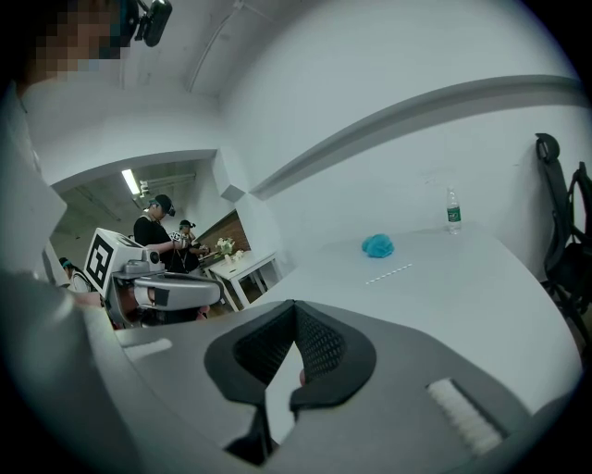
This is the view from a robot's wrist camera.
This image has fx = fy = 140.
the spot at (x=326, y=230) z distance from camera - 126 centimeters.
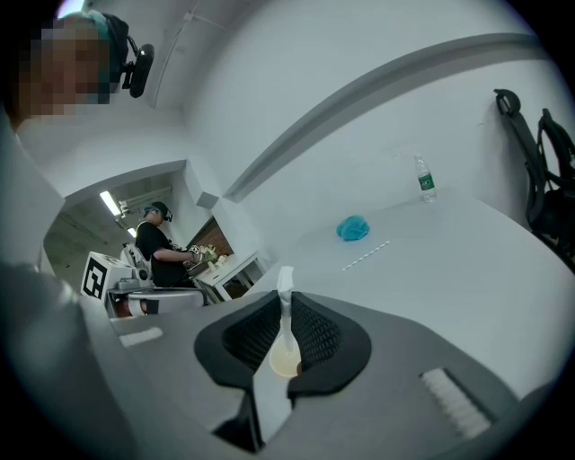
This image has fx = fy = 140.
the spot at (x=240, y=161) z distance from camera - 116 centimeters.
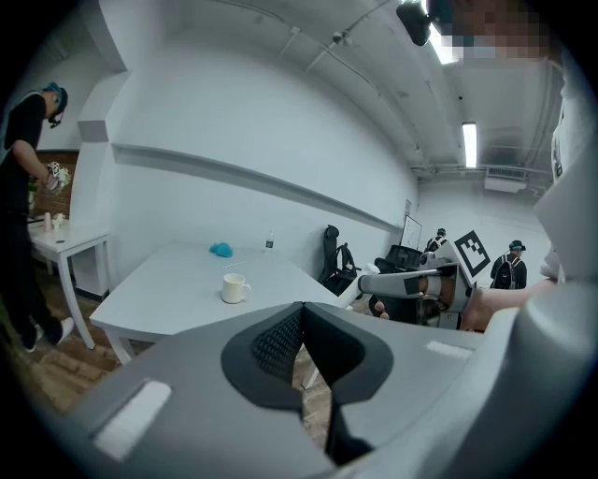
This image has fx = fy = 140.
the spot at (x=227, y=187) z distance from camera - 124 centimeters.
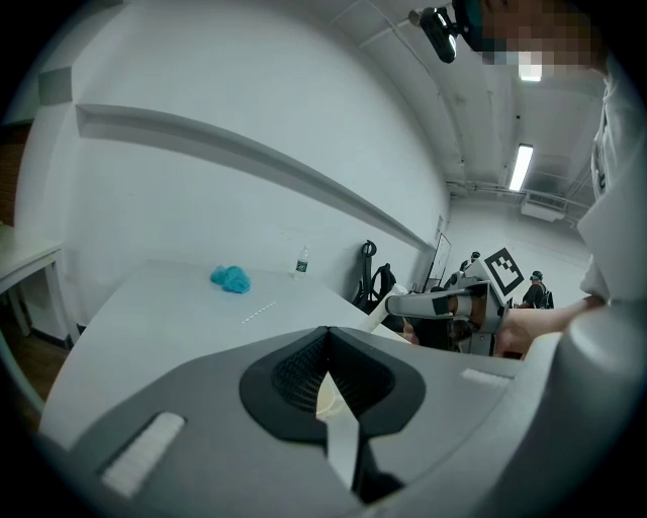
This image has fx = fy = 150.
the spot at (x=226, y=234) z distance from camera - 86 centimeters.
